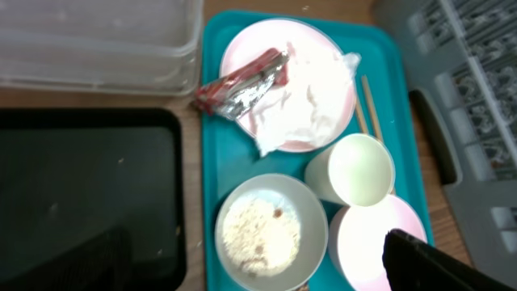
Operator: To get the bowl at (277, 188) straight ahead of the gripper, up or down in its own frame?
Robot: down
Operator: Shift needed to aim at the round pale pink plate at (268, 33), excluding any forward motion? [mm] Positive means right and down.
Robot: [13, -53]
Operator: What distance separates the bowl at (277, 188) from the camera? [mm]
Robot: 311
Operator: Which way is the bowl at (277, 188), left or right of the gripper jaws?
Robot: right
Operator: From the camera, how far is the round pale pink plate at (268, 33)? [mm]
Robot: 357
